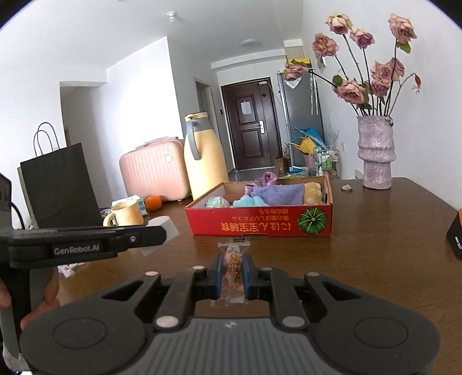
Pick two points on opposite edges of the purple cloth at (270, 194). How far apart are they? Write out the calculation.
Real span ≈ 13.4 cm
Opposite edges: (250, 195), (303, 194)
Span in the image = √((303 − 250)² + (195 − 194)²) = 53 px
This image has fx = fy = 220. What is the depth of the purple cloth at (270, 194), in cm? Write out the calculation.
Distance = focal length × real span ÷ span in the image = 220 × 13.4 ÷ 53 = 55.6 cm
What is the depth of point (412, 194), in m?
0.491
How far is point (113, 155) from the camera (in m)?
3.327
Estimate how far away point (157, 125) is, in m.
2.929
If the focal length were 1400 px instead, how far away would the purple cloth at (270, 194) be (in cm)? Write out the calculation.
Distance = focal length × real span ÷ span in the image = 1400 × 13.4 ÷ 53 = 354.0 cm
